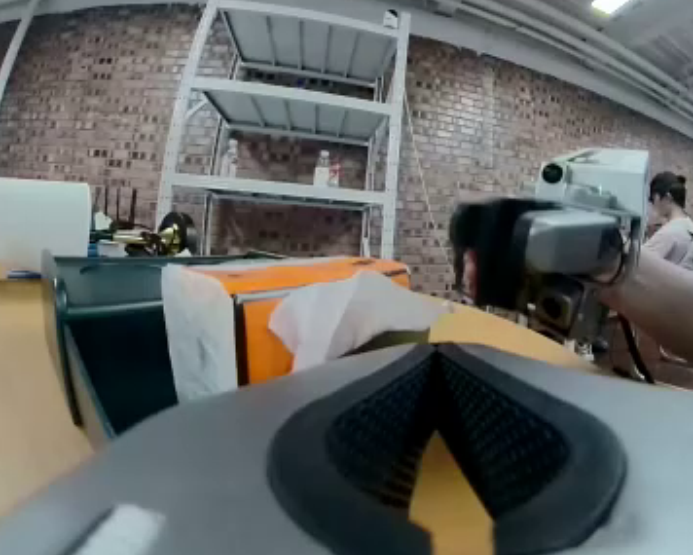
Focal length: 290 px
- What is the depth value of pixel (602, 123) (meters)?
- 1.85 m
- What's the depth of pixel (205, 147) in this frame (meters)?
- 1.65 m
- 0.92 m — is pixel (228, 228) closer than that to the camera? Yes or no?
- No
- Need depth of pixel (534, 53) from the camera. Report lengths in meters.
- 1.69 m
